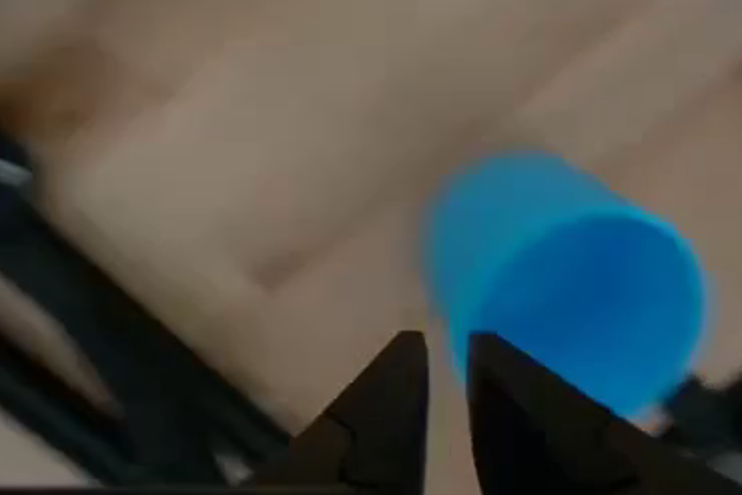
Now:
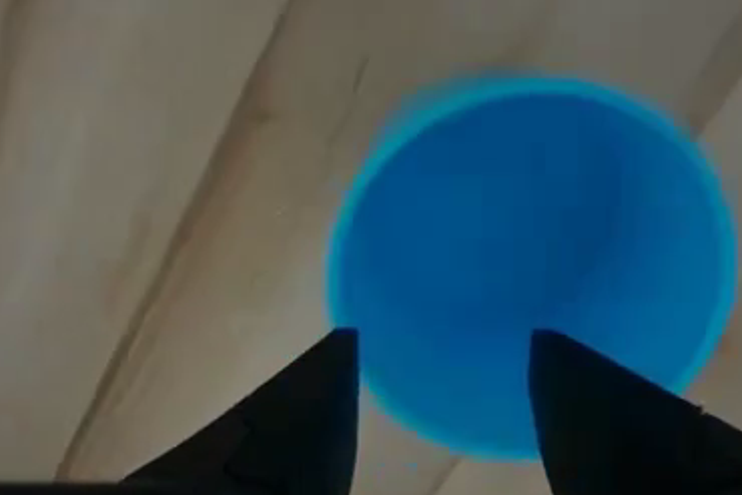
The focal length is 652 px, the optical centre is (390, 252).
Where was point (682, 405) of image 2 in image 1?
on the gripper
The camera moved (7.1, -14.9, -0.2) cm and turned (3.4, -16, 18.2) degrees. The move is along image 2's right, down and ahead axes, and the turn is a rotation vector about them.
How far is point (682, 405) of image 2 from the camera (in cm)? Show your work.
Same point in image 1: it moves with the camera, so can't triangulate
Estimated depth ≈ 7.5 cm
